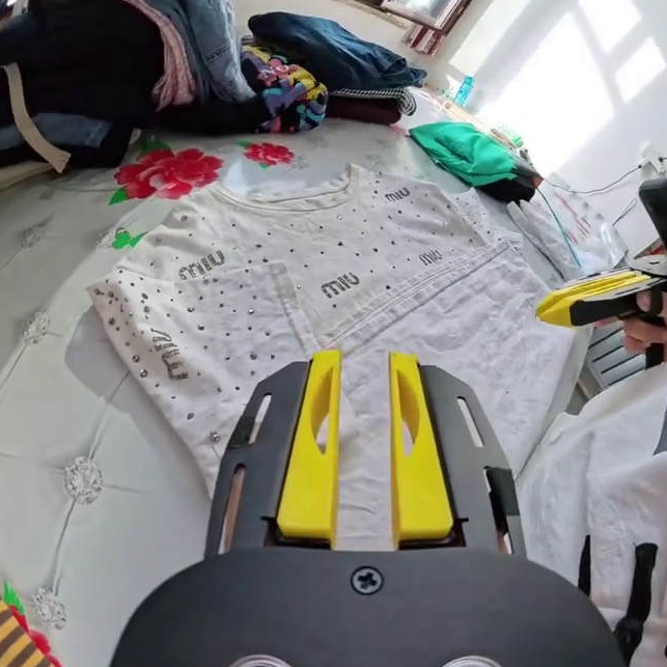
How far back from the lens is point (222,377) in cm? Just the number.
25.8

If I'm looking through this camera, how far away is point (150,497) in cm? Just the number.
18.9

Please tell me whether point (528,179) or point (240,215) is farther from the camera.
point (528,179)

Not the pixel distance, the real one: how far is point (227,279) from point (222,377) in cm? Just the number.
11.3

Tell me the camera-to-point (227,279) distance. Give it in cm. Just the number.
31.3

